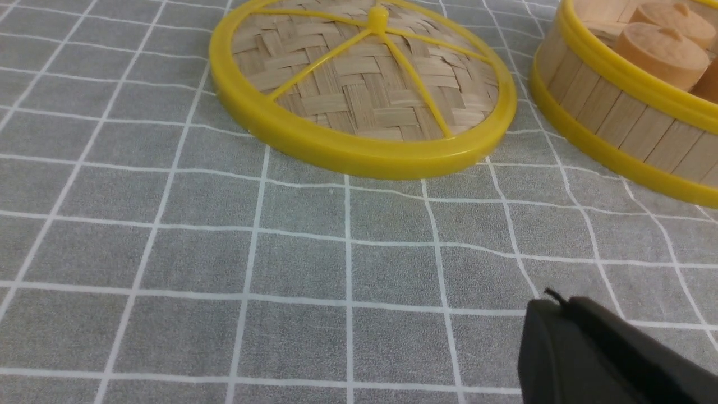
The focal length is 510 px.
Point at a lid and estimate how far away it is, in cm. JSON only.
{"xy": [360, 65], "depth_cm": 33.2}
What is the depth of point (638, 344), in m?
0.095
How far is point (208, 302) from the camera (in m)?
0.226
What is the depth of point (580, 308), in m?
0.108
